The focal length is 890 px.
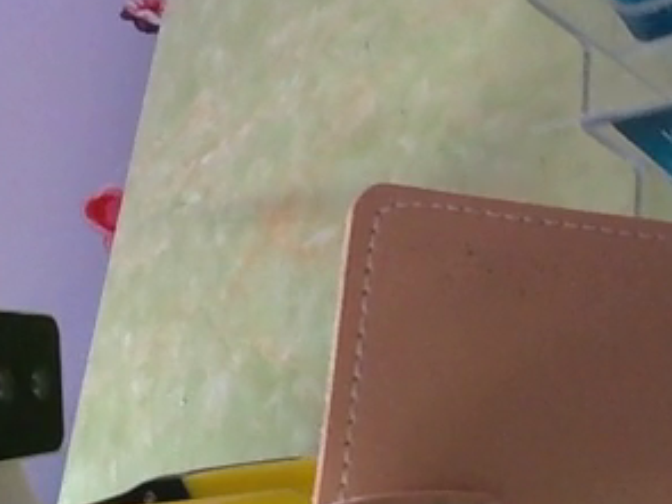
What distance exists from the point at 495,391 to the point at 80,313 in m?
0.639

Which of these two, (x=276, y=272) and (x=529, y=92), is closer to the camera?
(x=529, y=92)

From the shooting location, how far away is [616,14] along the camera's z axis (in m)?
0.211

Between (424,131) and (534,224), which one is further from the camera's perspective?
(424,131)

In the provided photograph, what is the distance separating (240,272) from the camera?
1.534 feet

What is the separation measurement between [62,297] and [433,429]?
0.634 metres

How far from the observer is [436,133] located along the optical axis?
1.152 feet

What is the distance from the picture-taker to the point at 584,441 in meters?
0.128

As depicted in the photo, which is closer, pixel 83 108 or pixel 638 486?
pixel 638 486

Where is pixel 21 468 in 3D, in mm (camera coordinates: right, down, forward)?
(-90, 62, 248)

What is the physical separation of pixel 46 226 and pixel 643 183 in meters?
0.548

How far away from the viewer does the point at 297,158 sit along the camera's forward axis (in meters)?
0.444

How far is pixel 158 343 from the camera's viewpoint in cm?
54.0

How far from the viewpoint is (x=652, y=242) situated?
0.131m

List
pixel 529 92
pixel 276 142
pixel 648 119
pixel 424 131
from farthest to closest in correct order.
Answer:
pixel 276 142
pixel 424 131
pixel 529 92
pixel 648 119

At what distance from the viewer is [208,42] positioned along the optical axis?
583 mm

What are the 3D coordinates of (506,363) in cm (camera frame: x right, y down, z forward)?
(2.4, 1.5, 12.5)

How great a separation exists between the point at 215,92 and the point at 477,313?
1.478 ft

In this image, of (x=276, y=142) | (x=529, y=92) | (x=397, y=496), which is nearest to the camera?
(x=397, y=496)

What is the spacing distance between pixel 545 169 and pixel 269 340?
17.7 cm

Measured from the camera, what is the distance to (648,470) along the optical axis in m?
0.130

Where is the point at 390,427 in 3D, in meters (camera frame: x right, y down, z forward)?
(0.007, 0.024, 0.121)

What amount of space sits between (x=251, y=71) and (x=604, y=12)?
326mm
